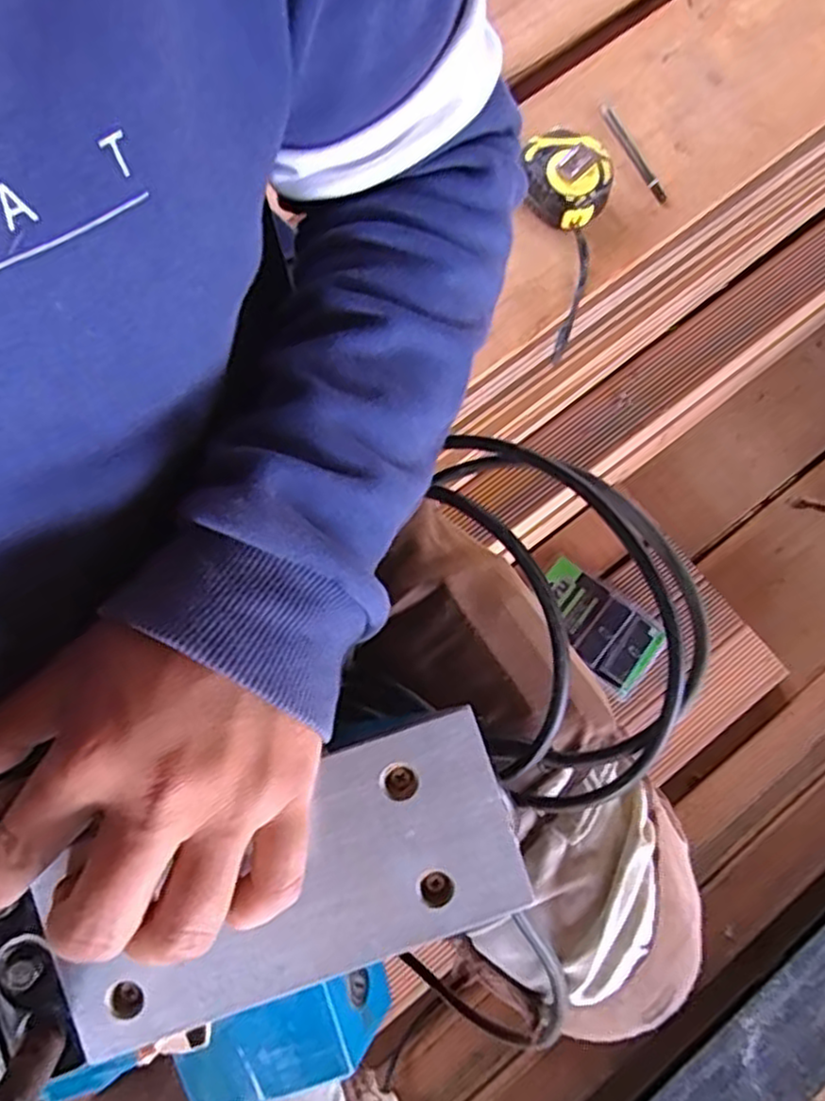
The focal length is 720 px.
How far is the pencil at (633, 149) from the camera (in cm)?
65.7
